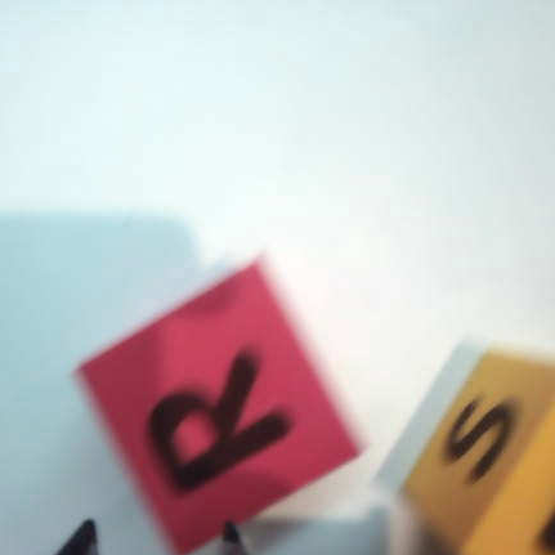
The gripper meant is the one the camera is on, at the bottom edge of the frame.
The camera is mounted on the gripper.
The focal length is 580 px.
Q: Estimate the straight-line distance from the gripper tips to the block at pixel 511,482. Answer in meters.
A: 0.086 m
